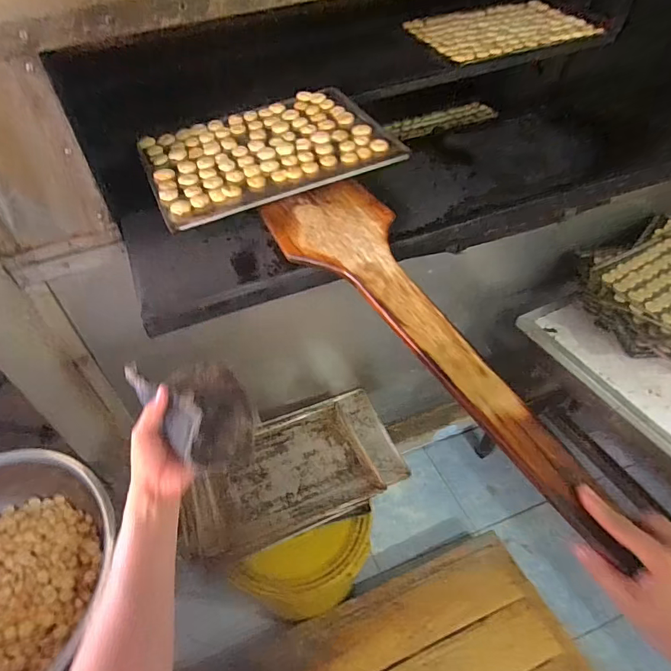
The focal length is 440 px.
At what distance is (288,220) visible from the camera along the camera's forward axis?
0.754m

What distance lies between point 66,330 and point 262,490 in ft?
2.124

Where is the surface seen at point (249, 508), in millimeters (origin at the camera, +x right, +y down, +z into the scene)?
(-237, 472, 1158)

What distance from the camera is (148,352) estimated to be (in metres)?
0.928

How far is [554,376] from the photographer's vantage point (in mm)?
1618

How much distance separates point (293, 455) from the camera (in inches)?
50.45

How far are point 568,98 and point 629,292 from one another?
2.215ft

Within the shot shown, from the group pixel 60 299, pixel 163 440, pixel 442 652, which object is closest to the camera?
pixel 163 440

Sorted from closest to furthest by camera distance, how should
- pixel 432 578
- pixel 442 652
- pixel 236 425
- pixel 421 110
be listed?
pixel 236 425, pixel 442 652, pixel 432 578, pixel 421 110

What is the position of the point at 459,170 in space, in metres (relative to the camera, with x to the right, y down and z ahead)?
(0.225, -0.303, 0.871)

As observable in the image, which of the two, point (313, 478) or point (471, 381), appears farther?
point (313, 478)

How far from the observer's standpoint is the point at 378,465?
1260 mm

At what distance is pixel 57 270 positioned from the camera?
2.593 ft

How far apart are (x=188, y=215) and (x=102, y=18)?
10.87 inches

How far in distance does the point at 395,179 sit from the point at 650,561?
695 millimetres

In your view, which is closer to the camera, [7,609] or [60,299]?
[60,299]

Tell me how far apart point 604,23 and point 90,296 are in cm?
152.3

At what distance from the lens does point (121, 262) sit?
82.7 centimetres

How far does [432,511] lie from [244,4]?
170.8 centimetres

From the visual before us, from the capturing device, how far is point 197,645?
1.277 meters

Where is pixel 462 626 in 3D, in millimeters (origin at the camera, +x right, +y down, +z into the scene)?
(384, 896, 1335)

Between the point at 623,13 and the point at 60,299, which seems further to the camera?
the point at 623,13

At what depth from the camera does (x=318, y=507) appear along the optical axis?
115.6 centimetres
